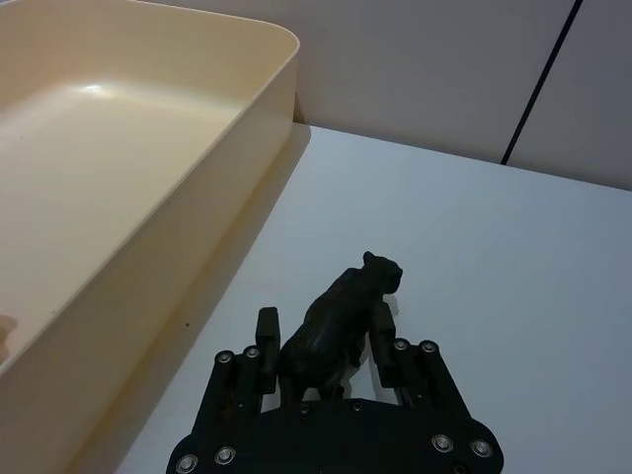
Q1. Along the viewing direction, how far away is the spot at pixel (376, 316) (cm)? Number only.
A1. 16.7

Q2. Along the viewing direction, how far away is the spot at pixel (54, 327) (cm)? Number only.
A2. 11.6

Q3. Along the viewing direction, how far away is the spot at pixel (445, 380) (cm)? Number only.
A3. 13.9

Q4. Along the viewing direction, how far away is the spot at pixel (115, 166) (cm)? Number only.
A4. 30.3

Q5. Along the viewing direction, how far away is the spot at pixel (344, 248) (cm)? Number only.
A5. 25.9

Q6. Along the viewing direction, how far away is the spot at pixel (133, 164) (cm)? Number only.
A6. 30.6

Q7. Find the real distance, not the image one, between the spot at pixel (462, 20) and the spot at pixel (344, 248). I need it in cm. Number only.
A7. 19.1

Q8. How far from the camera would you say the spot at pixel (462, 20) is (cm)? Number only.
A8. 28.3

